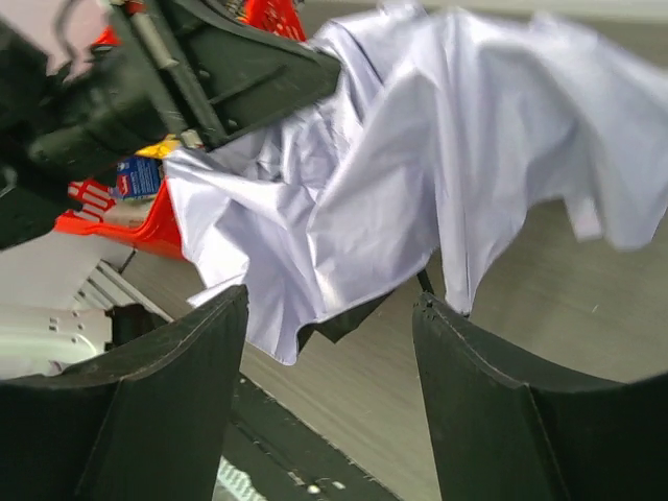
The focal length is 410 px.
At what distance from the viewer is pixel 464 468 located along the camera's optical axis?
0.09m

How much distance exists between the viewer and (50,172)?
0.26 metres

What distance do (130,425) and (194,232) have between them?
0.20m

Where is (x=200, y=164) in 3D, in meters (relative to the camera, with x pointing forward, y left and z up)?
(0.250, 0.083, 0.052)

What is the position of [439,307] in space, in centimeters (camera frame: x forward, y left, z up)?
(12.3, -3.1, -1.7)

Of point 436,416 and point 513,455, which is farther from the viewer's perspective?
point 436,416

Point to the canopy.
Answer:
(419, 177)

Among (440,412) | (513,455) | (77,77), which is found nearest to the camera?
(513,455)

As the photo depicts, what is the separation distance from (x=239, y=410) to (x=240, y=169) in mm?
421

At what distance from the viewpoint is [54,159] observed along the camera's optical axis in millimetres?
255

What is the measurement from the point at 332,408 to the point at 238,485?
0.16 metres

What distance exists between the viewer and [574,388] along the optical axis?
6.2 centimetres

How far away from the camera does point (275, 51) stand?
0.717 ft

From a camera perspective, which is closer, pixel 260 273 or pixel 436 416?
pixel 436 416

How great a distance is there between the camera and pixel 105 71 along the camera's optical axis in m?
0.23

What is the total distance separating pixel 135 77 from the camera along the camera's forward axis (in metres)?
0.23

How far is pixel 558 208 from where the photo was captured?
50.0cm

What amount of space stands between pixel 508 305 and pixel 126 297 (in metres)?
0.64
